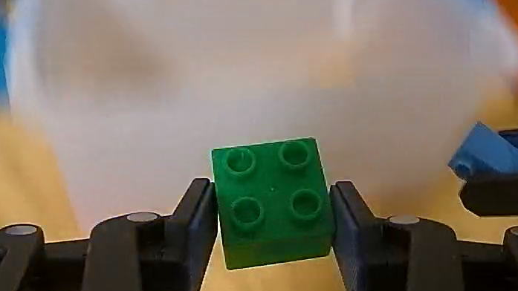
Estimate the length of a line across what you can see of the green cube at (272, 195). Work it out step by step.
Actual size ≈ 3.2 cm
Opposite edges: (265, 143), (282, 261)
Size in the image = √((282 − 265)² + (261 − 143)²) = 119 px
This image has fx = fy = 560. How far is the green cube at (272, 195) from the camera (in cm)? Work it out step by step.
Distance from the camera = focal length × actual size ÷ size in the image = 560 × 3.2 ÷ 119 = 15.1 cm
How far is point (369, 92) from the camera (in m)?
0.263
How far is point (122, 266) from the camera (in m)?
0.084
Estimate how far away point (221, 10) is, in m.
0.416
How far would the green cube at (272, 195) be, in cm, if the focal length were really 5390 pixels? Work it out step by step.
Distance from the camera = focal length × actual size ÷ size in the image = 5390 × 3.2 ÷ 119 = 144.9 cm
